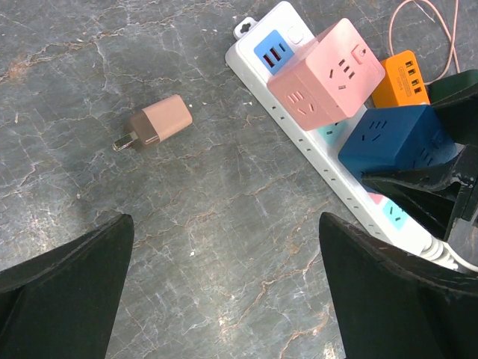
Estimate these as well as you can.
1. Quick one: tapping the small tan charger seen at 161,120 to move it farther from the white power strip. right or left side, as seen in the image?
right
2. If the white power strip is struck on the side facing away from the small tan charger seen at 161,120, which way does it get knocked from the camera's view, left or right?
left
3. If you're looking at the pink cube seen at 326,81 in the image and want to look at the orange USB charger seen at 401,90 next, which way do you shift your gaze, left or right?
right
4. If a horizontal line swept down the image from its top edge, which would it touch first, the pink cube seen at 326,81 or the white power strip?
the pink cube
